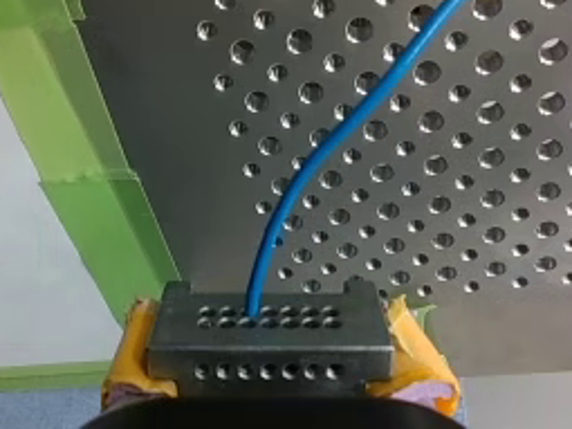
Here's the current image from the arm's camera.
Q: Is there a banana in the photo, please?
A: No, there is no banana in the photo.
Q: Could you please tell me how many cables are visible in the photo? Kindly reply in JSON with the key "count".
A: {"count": 1}
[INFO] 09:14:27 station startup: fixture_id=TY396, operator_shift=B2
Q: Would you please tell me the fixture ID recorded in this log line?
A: TY396
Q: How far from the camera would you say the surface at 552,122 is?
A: 24.6 centimeters
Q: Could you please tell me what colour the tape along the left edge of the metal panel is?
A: Green
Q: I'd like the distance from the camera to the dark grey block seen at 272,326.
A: 11.4 centimeters
